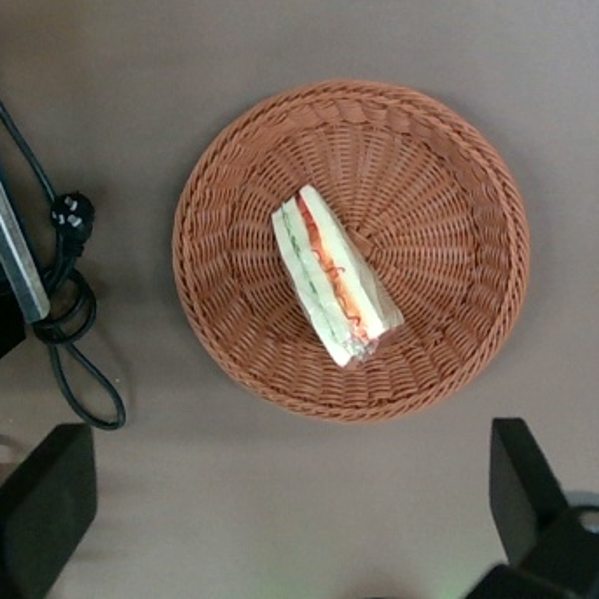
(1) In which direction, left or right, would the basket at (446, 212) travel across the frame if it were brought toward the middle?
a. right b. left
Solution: b
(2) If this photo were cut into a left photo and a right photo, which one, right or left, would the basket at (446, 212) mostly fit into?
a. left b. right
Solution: b
